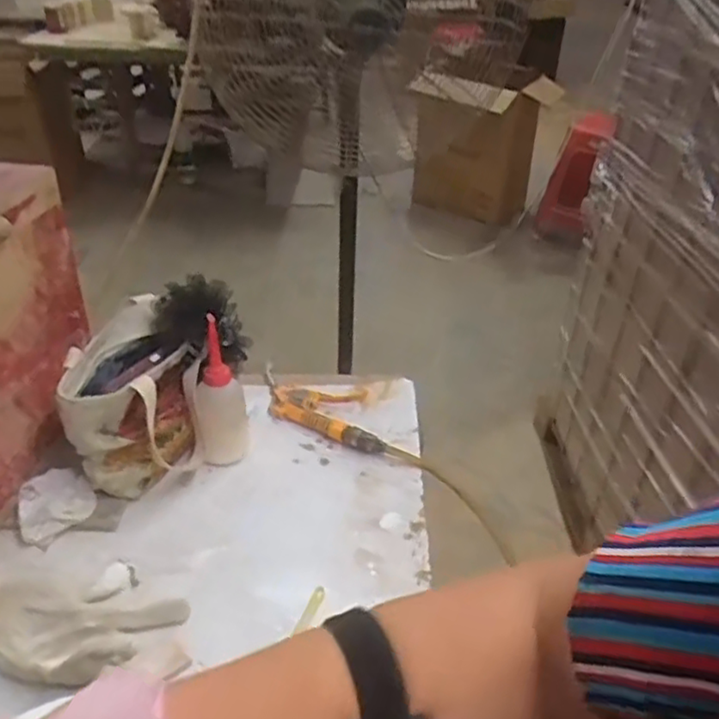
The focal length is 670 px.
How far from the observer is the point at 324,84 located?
8.045 ft

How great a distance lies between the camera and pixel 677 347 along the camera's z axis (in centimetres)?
107.7

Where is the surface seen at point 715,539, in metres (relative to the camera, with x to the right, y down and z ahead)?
(0.122, 0.062, 0.232)

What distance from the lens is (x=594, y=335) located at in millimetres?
1381

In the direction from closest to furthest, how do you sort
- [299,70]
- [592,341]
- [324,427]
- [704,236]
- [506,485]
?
[324,427]
[704,236]
[592,341]
[506,485]
[299,70]

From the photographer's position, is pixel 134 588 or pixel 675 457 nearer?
pixel 134 588

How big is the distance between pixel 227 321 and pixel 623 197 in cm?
85.0

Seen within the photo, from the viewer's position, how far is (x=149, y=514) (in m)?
0.717

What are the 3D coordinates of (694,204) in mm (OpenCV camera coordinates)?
(511, -237, 1029)

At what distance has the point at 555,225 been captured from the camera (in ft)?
8.037

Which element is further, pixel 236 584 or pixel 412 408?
pixel 412 408

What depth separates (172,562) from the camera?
667 millimetres

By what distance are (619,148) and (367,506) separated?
3.064 ft

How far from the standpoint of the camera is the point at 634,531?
0.277 meters

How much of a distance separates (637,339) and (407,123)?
1.515 meters

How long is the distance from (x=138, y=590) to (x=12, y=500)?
183mm

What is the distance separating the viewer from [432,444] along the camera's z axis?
1.866 metres

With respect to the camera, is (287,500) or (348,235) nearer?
(287,500)

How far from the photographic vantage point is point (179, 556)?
674 mm

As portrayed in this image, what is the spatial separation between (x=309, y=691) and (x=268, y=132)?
275.8 cm

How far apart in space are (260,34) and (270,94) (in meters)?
0.306

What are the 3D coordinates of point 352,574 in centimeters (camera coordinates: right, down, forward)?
(-0.7, 21.0, 65.9)

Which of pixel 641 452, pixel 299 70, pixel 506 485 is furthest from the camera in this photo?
pixel 299 70
